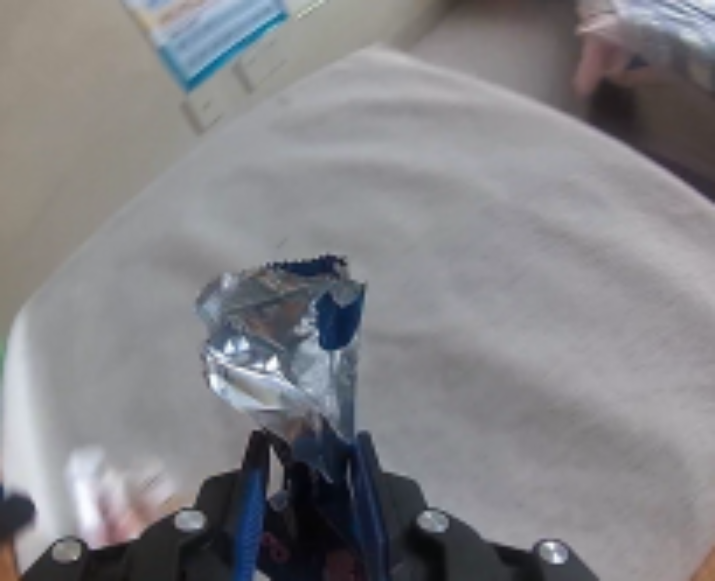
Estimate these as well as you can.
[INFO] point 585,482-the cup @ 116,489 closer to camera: point 585,482
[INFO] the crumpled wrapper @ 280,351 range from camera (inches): 3.9
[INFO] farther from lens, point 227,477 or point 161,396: point 161,396
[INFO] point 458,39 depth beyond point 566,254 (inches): 47.7
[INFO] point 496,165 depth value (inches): 10.9
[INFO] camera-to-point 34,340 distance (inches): 12.2
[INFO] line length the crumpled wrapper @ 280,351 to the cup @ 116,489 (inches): 7.8
